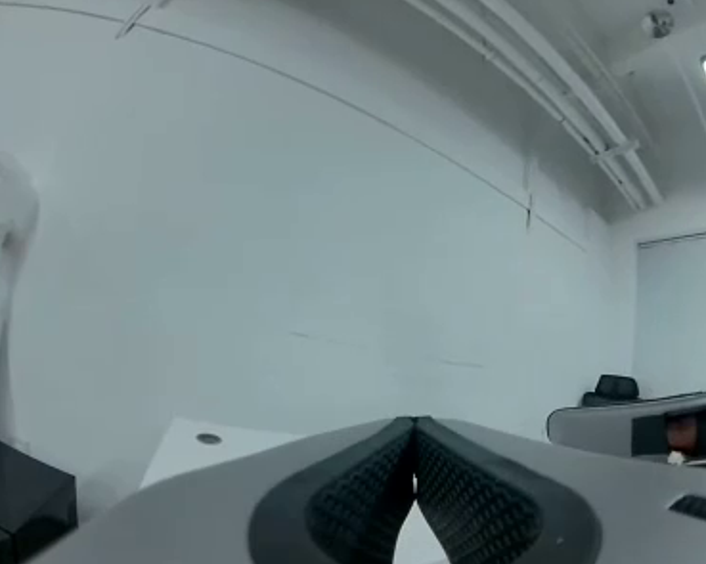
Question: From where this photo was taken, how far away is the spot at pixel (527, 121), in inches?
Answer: 71.0 in

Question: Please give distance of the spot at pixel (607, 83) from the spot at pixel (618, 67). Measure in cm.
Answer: 34.9 cm

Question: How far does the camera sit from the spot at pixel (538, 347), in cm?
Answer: 159.8 cm

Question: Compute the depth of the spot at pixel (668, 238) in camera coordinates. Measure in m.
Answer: 1.567 m

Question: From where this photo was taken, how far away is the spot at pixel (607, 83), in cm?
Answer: 141.7 cm

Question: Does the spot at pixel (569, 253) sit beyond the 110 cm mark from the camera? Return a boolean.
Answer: True

